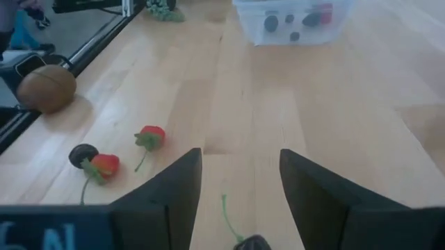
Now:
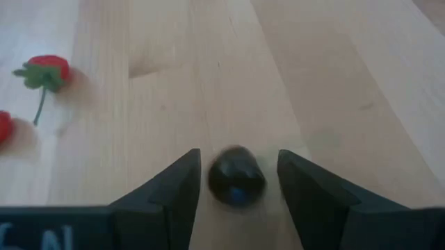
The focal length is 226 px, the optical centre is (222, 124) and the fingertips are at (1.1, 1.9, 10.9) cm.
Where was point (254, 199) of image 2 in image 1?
out of view
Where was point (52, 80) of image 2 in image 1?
[151, 142]
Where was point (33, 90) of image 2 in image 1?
[138, 146]
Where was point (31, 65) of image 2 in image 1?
[146, 131]
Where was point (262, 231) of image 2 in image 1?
out of view
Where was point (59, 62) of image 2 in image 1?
[161, 132]
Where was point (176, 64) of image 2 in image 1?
[239, 152]
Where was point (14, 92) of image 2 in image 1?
[123, 145]
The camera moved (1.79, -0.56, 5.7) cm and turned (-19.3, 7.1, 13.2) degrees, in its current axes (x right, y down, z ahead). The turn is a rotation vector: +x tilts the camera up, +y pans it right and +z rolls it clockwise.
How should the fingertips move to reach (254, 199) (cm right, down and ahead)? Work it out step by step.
Match in image 1: out of view, so can't triangulate
Depth by eye ≈ 10.2 cm
Right of the camera = (x - centre x) · depth / focal length = (254 - 222) · 10.2 / 226 = 1.4 cm
Down from the camera = (y - centre y) · depth / focal length = (199 - 124) · 10.2 / 226 = 3.4 cm
From the fingertips = (right, down, depth) - fingertips = (1.4, 3.4, 10.2) - (1.1, 1.9, 10.9) = (0.3, 1.5, -0.7) cm
Between the fingers? maybe
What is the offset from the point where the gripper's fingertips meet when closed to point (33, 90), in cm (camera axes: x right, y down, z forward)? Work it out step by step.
Match in image 1: (138, 146)
Lens distortion: small
With the camera's turn undone = (138, 146) rotated by (19.3, -7.1, -13.2) degrees = (102, 92)
Parallax in x = 102 - 33 = 69 px
Pixels from centre = 102 - 222 = -120 px
Depth = (focal length · move right - pixels from centre · move ahead) / parallax = (226 · 1.79 - (-120) · 5.7) / 69 = (404.54 - (-684)) / 69 = 1088.54 / 69 = 15.8 cm
Right of the camera ≈ -13.4 cm
Down from the camera ≈ -2.4 cm
From the fingertips = (right, down, depth) - fingertips = (-13.4, -2.4, 15.8) - (1.1, 1.9, 10.9) = (-14.5, -4.3, 4.9) cm
Between the fingers? no
